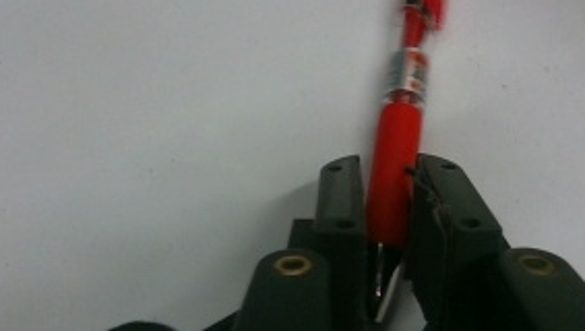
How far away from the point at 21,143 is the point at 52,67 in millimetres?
28

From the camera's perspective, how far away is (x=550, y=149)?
4.66 inches

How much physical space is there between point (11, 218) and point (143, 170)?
0.035 meters

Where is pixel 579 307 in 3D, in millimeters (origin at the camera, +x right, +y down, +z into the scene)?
(39, 19, 57)

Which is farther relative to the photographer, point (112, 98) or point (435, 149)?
point (112, 98)

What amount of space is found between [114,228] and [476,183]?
0.096 m

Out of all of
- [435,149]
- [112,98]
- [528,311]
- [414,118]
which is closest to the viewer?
[528,311]

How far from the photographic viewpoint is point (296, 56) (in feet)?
0.474

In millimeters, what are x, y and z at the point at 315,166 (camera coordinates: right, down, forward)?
(7, 0, 124)

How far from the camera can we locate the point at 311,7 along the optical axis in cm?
15.5

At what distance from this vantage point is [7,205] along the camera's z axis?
0.424ft

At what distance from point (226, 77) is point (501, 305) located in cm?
10.6

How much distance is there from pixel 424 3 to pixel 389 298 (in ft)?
0.316

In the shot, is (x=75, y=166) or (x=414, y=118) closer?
(x=414, y=118)

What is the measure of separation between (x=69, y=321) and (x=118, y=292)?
12mm

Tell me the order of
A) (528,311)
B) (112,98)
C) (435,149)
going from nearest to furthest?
1. (528,311)
2. (435,149)
3. (112,98)

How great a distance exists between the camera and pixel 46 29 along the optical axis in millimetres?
161

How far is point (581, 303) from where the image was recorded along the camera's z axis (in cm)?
5.7

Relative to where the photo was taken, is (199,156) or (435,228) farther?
(199,156)

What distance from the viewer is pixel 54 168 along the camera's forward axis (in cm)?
13.3

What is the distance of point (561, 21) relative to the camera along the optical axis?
0.141m

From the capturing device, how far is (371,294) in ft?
0.289

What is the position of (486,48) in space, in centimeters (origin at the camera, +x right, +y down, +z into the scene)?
(6.2, -3.8, 13.9)
